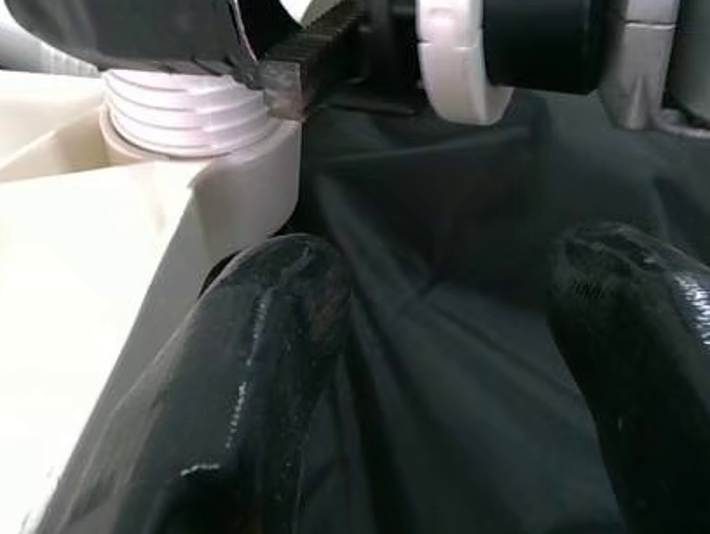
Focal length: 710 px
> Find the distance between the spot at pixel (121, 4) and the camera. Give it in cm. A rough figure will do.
around 14 cm
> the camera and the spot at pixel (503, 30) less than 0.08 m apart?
no
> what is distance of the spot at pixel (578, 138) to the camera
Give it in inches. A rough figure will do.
around 10 in
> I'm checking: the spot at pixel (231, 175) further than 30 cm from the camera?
no
